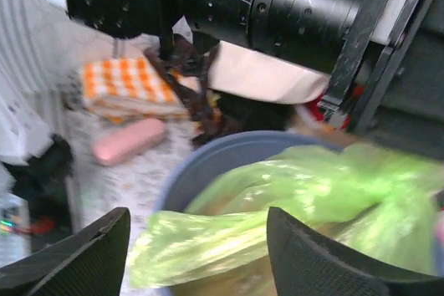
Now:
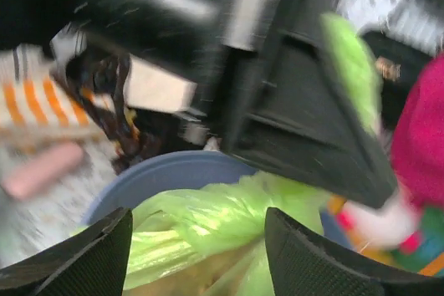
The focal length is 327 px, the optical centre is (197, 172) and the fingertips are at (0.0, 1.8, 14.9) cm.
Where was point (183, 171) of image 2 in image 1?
[257, 150]
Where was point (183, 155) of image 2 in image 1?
[259, 134]
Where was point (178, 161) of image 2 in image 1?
[253, 141]
